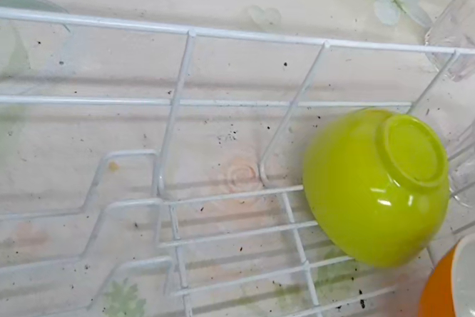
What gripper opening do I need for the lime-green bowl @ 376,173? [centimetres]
9.6 cm

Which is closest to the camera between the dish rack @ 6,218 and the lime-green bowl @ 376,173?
the dish rack

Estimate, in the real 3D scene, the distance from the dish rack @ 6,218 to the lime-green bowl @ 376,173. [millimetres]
206 mm

